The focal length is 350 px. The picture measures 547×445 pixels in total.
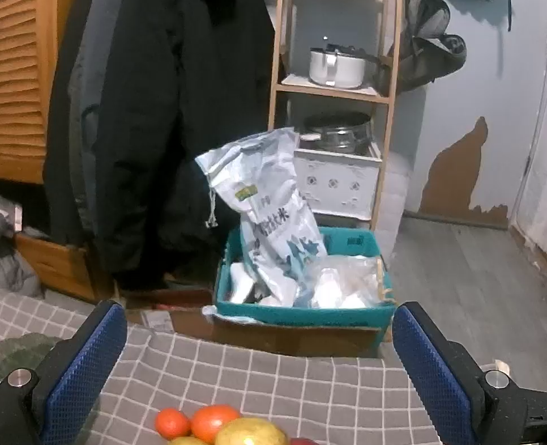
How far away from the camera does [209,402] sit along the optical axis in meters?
0.432

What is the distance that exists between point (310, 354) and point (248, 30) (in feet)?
2.626

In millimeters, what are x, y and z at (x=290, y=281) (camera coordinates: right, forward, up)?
(34, 708, -120)

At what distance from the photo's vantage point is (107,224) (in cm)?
68.2

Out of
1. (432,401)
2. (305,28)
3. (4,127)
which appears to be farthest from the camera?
(305,28)

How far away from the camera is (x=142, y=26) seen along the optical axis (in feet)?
1.899

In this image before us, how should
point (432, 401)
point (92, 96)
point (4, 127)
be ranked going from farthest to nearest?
point (4, 127)
point (92, 96)
point (432, 401)

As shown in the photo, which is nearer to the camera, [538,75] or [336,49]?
[336,49]

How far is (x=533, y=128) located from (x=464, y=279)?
2.980 ft

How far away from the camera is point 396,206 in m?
1.215

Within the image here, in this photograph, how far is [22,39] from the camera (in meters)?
0.627

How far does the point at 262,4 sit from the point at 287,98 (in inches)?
12.05

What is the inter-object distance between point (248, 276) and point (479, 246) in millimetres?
1332

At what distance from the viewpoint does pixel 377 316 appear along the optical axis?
2.100 ft

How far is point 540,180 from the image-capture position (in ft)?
4.622

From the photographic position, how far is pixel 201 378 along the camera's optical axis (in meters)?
0.463

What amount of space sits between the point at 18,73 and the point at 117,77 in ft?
1.269

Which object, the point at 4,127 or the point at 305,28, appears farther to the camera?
the point at 305,28

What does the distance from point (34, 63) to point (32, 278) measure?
696 mm

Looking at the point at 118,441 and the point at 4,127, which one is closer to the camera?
the point at 118,441

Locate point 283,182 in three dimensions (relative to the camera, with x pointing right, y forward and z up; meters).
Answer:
(0.022, 0.746, 0.086)

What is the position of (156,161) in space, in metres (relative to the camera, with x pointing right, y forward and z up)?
(-0.234, 0.667, 0.122)

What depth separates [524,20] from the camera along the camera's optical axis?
45.03 inches
